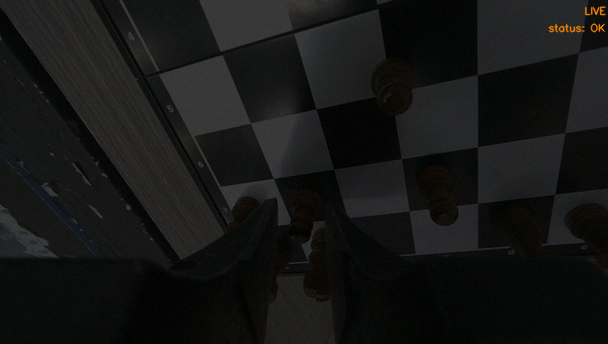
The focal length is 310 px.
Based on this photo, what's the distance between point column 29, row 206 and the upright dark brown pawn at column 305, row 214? 0.218 metres.
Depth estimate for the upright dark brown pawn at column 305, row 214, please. 0.150 metres.
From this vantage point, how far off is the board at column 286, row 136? 0.144 metres.
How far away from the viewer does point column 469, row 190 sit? 0.144 metres.
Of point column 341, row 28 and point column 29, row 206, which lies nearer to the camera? Point column 341, row 28.
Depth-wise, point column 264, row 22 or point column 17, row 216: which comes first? Point column 264, row 22.
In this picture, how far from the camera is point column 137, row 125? 0.174 metres.
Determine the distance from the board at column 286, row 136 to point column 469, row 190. 0.089 metres.
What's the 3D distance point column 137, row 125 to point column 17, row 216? 0.155 metres.
